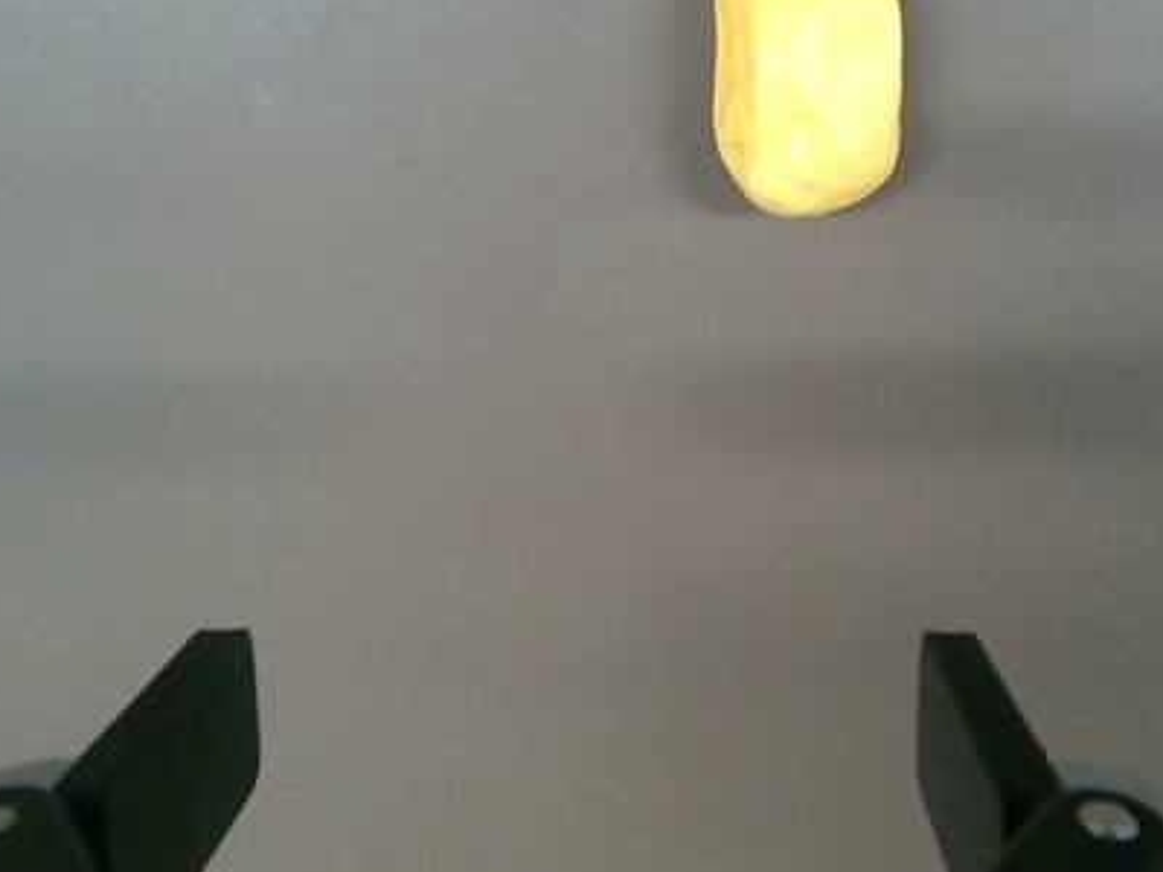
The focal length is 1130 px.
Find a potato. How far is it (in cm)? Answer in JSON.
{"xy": [806, 62], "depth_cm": 33.1}
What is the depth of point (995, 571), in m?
0.415
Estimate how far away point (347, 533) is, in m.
0.421
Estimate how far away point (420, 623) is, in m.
0.427
